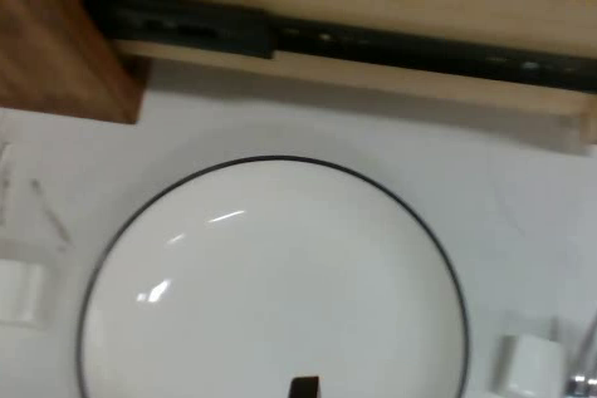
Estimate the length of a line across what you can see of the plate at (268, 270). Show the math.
True size ≈ 18.3 cm
Edge pixels: (83, 312), (466, 327)
Size in the image = √((466 - 83)² + (327 - 312)²) = 383 px
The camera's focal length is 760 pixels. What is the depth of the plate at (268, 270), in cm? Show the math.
Depth = focal length · true size / size in the image = 760 · 18.3 / 383 = 36.3 cm
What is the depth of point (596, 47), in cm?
33.4
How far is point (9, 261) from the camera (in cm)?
38.3
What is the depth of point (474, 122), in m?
0.427
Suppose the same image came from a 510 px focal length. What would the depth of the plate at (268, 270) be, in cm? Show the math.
Depth = focal length · true size / size in the image = 510 · 18.3 / 383 = 24.4 cm
